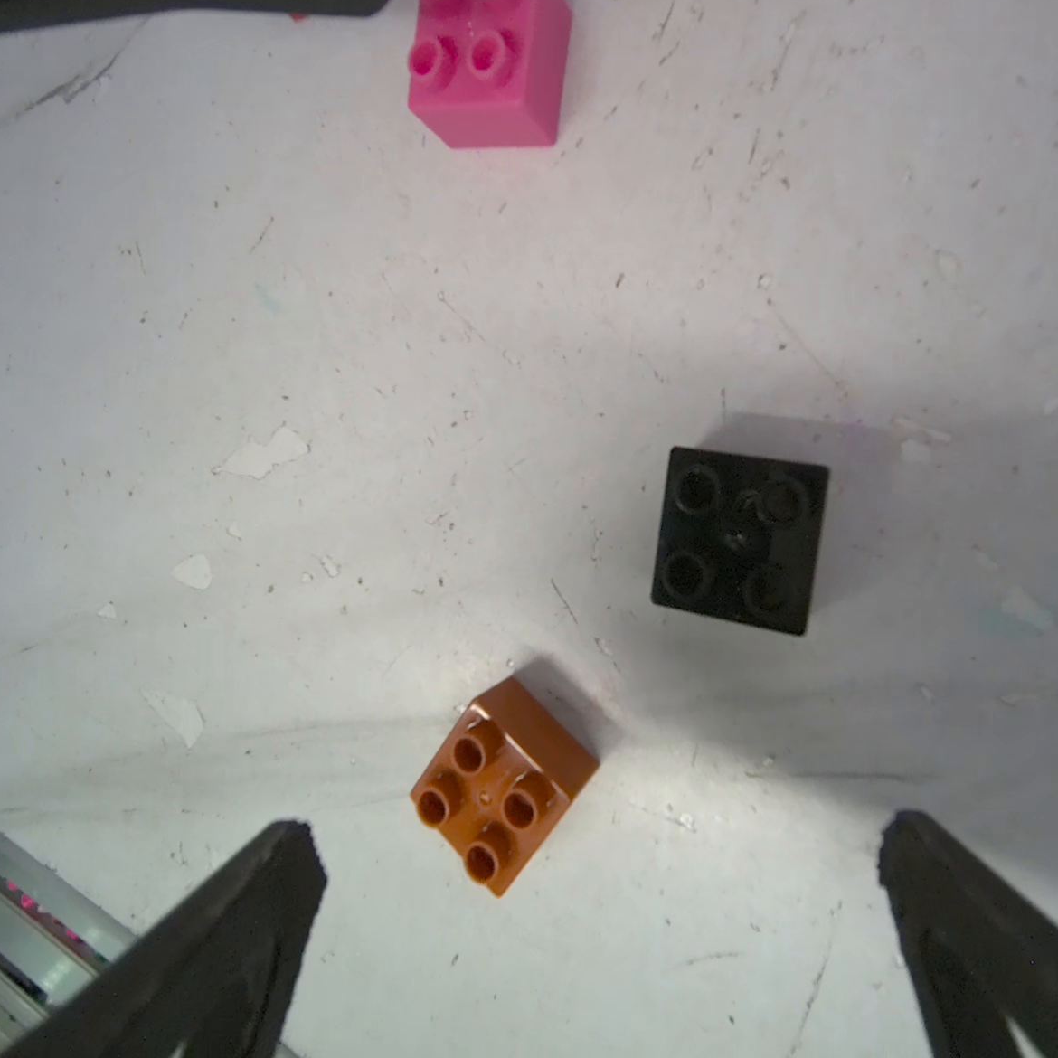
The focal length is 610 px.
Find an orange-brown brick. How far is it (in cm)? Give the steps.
Position in the image: (504, 785)
Edges: (444, 742), (556, 826)
Size in the image = √((556 - 444)² + (826 - 742)²) = 140 px
Real size ≈ 3.1 cm
Depth = focal length · real size / size in the image = 610 · 3.1 / 140 = 13.5 cm
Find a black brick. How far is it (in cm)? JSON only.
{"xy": [743, 541], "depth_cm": 12.1}
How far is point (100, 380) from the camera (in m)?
0.216
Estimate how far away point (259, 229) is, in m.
0.190
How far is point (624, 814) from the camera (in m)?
0.152
